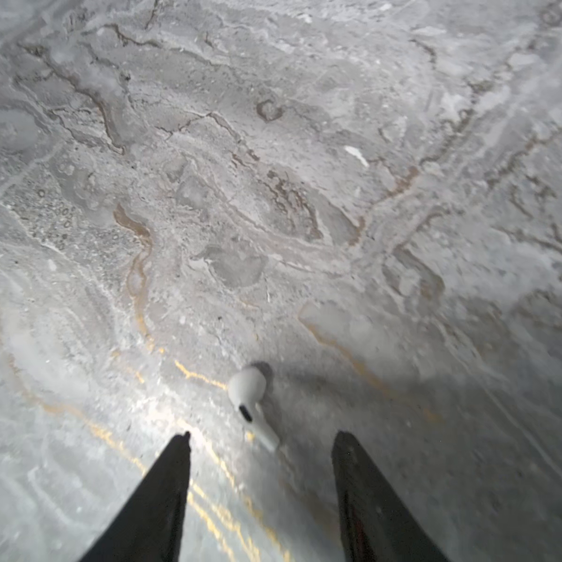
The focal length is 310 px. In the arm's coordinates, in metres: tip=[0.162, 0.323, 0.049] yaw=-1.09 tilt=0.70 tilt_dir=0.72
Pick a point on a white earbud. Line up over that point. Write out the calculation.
White earbud: pixel (247, 383)
Spot straight below the gripper: (277, 419)
Gap right in the image ≈ -0.013 m
Gap up in the image ≈ 0.014 m
Image right, in the arm's axes = (cos(yaw), sin(yaw)) = (cos(-1.09), sin(-1.09)) = (0.462, -0.887)
Image up, in the arm's axes = (-sin(yaw), cos(yaw)) = (0.887, 0.462)
Move = gap right × image right + gap up × image up = -0.013 × (0.462, -0.887) + 0.014 × (0.887, 0.462) = (0.006, 0.018) m
New position = tip + move = (0.162, 0.323) + (0.006, 0.018) = (0.168, 0.341) m
Distance to move = √(0.006² + 0.018²) = 0.019 m
Lined up to begin with (within 0.02 m)? 0.019 < 0.02, so yes
